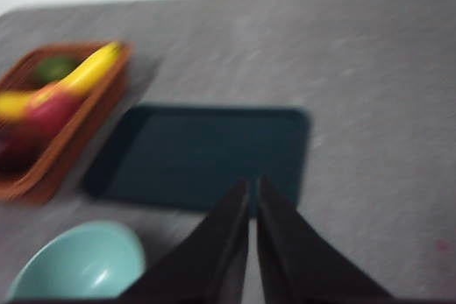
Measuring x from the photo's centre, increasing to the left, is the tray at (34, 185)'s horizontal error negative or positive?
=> Positive
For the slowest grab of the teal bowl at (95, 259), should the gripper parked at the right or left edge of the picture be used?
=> Right
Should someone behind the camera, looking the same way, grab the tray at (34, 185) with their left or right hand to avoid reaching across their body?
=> Left
